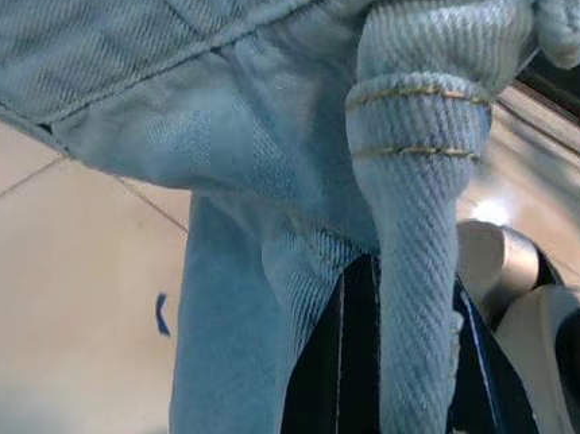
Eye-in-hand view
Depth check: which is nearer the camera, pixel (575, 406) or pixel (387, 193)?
Pixel (387, 193), I think.
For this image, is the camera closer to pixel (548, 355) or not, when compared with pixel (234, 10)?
no
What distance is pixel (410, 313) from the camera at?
Looks like 6.5 cm.
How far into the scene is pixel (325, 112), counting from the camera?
8.9 cm.
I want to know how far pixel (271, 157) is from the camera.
Roughly 10.0 cm from the viewpoint.
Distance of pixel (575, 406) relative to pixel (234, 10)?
Around 26.8 cm, point to point.
